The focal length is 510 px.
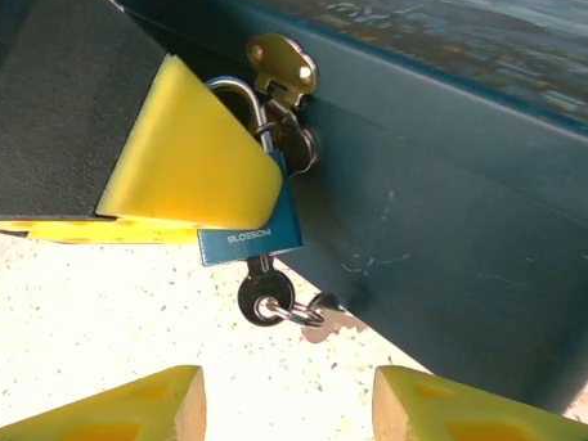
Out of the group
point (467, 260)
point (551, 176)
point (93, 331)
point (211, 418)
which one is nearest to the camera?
point (551, 176)

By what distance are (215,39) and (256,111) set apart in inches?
1.01

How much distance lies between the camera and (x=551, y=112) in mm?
83

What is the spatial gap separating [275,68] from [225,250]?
0.04 meters

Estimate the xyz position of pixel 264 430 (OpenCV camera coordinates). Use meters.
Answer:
(-0.014, 0.096, 0.234)

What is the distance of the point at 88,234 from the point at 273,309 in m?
0.05

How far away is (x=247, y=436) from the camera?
0.775 feet

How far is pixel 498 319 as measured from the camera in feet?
0.34

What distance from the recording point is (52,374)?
30.0 centimetres

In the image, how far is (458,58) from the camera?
10.0 centimetres

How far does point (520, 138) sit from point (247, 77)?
72mm

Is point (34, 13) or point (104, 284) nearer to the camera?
point (34, 13)

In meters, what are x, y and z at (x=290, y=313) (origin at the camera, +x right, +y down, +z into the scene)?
(-0.001, 0.022, 0.122)

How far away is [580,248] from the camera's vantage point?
0.288 ft

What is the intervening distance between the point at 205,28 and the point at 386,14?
0.158 ft

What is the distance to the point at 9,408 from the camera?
0.31 metres

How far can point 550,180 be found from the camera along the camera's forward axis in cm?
8.5

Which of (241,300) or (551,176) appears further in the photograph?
(241,300)

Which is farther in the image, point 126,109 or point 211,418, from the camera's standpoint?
point 211,418

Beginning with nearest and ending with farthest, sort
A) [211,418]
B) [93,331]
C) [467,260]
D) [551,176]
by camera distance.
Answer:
[551,176], [467,260], [211,418], [93,331]

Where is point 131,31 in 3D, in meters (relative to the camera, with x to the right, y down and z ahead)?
(-0.033, -0.039, 0.100)

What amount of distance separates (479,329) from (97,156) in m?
0.09

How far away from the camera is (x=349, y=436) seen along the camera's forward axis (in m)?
0.22
